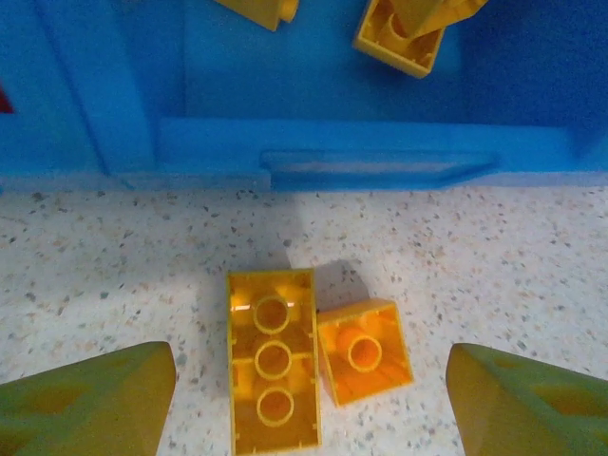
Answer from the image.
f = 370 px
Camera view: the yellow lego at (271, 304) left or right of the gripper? Left.
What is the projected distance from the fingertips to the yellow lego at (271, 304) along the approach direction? 4cm.
